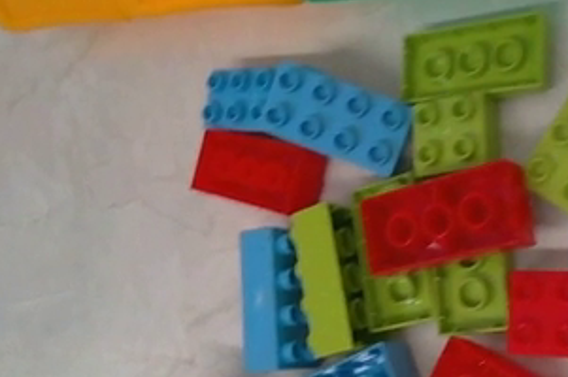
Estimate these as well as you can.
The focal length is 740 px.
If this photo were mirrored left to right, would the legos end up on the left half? yes
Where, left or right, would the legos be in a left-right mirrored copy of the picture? left
